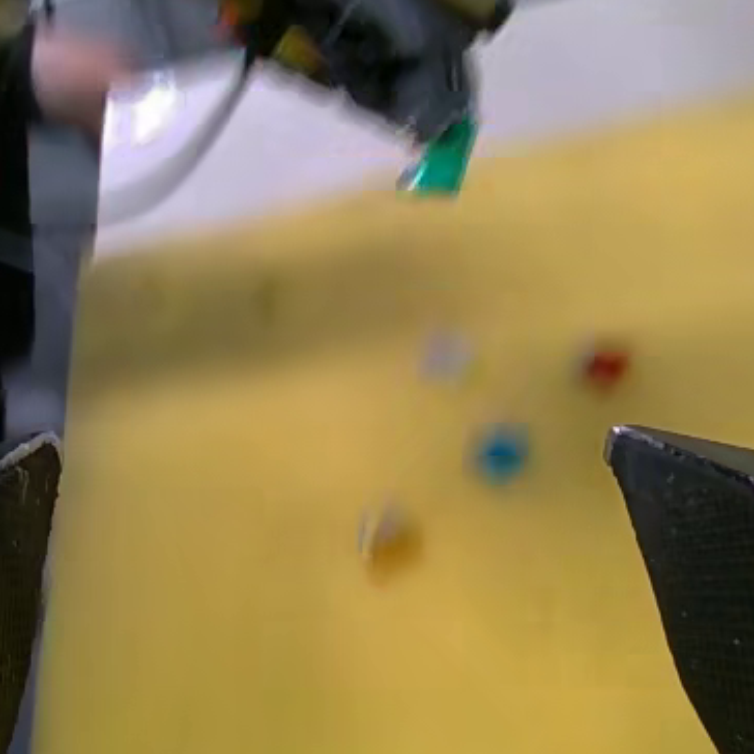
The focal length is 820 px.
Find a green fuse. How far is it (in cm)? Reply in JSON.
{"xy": [440, 170], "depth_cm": 23.7}
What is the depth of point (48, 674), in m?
0.266
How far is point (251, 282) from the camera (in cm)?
38.5
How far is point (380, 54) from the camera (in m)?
0.234
